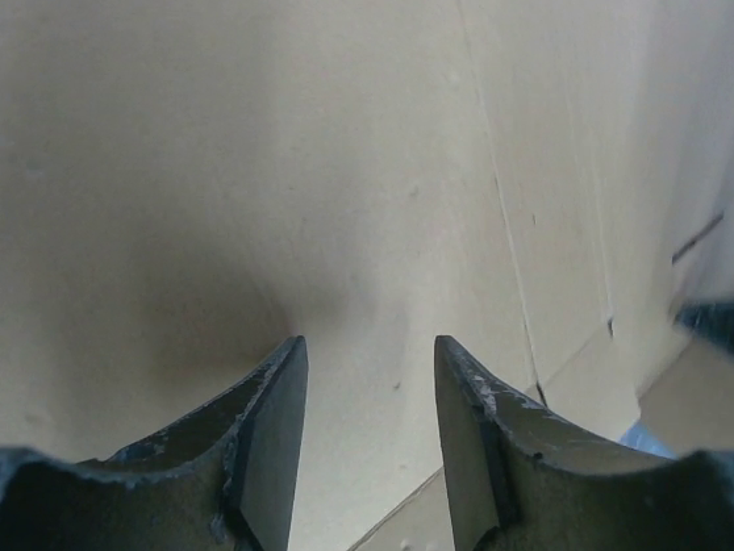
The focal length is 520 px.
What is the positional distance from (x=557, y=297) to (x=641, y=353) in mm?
92

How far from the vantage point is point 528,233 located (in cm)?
20.1

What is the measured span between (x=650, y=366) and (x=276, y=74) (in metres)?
0.259

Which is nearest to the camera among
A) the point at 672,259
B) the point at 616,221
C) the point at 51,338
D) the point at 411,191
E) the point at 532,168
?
the point at 51,338

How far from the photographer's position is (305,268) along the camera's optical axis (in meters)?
0.148

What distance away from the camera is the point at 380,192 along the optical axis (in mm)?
157

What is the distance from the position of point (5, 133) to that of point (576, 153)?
0.192 metres

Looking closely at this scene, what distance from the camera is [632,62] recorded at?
21.9 centimetres

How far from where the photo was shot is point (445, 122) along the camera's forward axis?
166 mm

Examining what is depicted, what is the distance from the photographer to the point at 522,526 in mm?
61

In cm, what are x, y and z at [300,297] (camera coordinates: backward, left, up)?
(-14.9, 1.9, -0.6)

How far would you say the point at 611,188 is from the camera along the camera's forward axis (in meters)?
0.228

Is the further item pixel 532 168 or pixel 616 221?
pixel 616 221

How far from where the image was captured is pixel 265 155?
0.442 ft

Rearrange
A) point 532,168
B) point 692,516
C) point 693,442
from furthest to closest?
point 693,442 > point 532,168 > point 692,516

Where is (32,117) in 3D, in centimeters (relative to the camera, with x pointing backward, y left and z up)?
(-10.5, 6.9, 3.2)

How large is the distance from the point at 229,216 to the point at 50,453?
7.1 centimetres

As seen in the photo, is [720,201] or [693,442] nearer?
[720,201]

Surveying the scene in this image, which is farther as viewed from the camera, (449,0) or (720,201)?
(720,201)

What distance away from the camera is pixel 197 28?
0.119 m

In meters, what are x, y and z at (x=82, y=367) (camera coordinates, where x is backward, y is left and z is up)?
(-0.122, 0.068, -0.022)

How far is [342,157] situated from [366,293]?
1.68 inches

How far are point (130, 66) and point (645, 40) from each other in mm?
212
